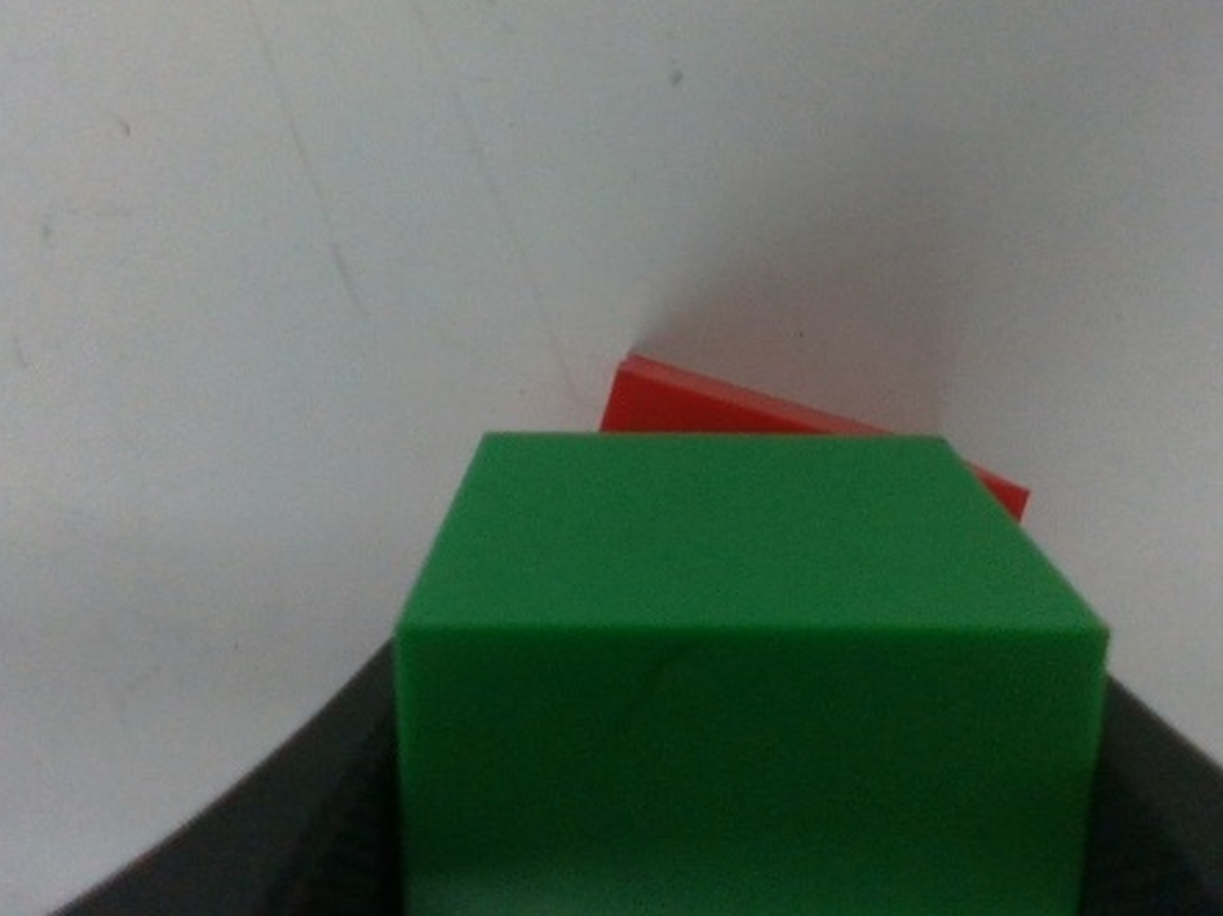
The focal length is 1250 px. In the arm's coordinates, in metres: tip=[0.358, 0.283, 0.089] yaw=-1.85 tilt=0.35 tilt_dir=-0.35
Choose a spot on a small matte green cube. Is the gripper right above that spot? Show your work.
Small matte green cube: pixel (751, 651)
Where the gripper would land: (709, 762)
Error right in the picture ≈ 0.001 m
Error up in the picture ≈ 0.015 m
Picture right, in the arm's axes = (cos(yaw), sin(yaw)) = (cos(-1.85), sin(-1.85)) = (-0.276, -0.961)
Picture up, in the arm's axes = (-sin(yaw), cos(yaw)) = (0.961, -0.276)
Move = error right × picture right + error up × picture up = 0.001 × (-0.276, -0.961) + 0.015 × (0.961, -0.276) = (0.014, -0.005) m
Goal = tip + move = (0.358, 0.283) + (0.014, -0.005) = (0.372, 0.278) m
Distance to move = √(0.014² + (-0.005)²) = 0.015 m
Lined up (within 0.02 m)? 0.015 < 0.02, so yes
